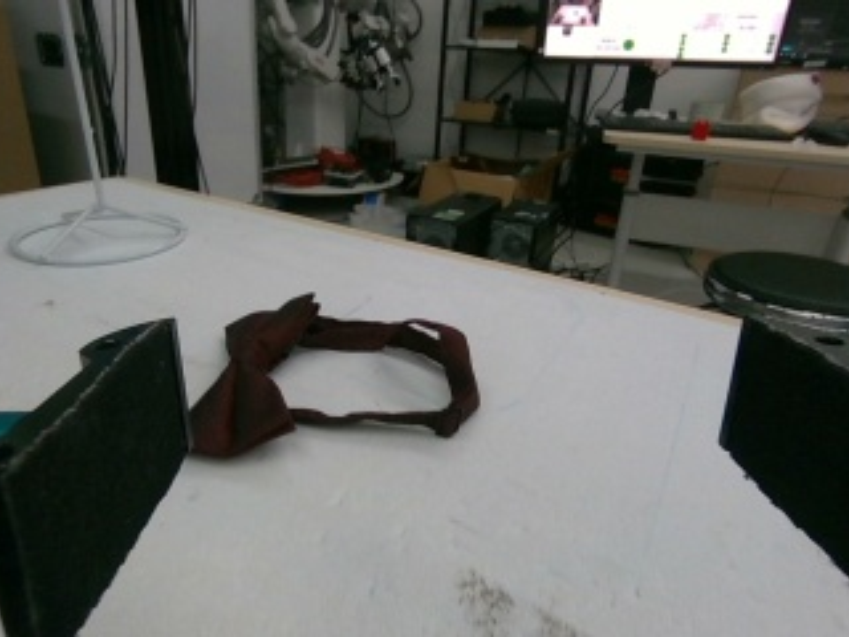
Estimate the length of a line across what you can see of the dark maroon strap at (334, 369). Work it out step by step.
Real span ≈ 12.0 cm
Edges: (217, 380), (468, 358)
Span in the image = sqrt((468 - 217)^2 + (380 - 358)^2) = 252 px
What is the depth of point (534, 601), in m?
0.184
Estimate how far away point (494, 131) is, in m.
3.319
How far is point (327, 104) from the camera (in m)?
3.186
